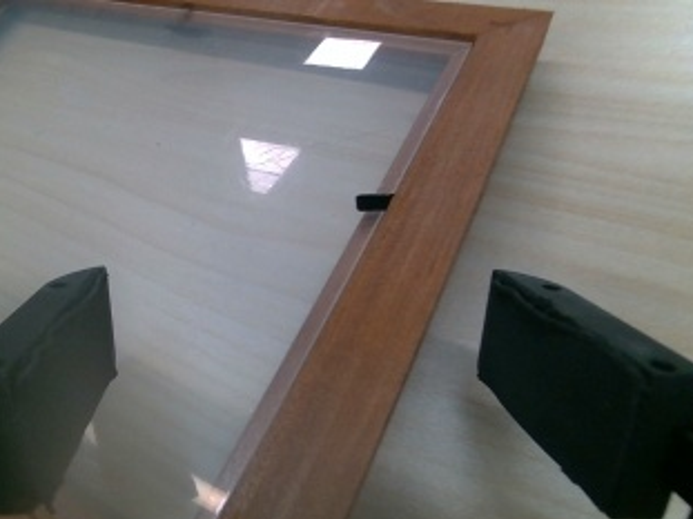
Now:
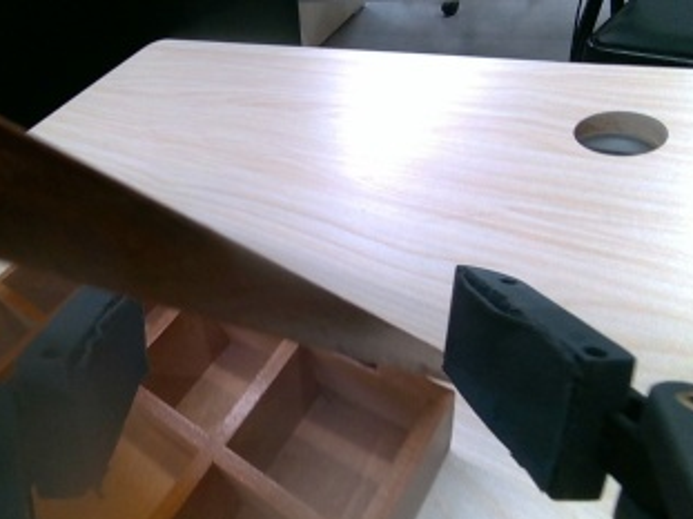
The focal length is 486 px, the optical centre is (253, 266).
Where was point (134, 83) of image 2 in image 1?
out of view
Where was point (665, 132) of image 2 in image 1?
out of view
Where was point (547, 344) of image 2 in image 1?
on the gripper
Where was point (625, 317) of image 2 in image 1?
hidden
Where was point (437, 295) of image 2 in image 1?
[276, 322]
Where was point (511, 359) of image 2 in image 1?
on the gripper
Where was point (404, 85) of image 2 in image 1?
out of view
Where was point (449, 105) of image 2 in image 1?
out of view
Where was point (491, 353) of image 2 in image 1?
on the gripper
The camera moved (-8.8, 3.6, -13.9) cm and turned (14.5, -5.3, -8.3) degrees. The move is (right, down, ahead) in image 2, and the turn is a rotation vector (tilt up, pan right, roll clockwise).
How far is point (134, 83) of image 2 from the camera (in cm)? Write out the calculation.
Match in image 1: out of view, so can't triangulate
Depth ~ 57.8 cm
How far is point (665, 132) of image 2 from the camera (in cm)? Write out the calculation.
Match in image 1: out of view, so can't triangulate
Depth ~ 30.4 cm
